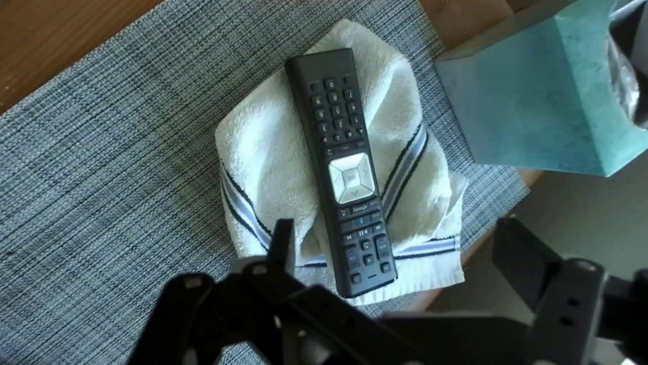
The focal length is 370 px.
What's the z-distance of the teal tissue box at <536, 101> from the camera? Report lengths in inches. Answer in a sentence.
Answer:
From the lens, the teal tissue box at <536, 101> is about 10.2in away.
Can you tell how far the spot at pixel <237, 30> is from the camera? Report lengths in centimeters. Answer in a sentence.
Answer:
In this image, the depth of the spot at pixel <237, 30> is roughly 29.1cm.
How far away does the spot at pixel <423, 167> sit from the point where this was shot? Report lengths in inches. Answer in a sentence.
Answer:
Relative to the camera, the spot at pixel <423, 167> sits at a depth of 12.2in.
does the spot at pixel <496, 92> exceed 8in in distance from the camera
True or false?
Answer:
true
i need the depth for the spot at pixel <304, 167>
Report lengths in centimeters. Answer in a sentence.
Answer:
The camera is separated from the spot at pixel <304, 167> by 29.1cm.
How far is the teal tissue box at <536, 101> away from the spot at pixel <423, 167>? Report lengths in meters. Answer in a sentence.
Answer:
The actual distance between the teal tissue box at <536, 101> and the spot at pixel <423, 167> is close to 0.094m.
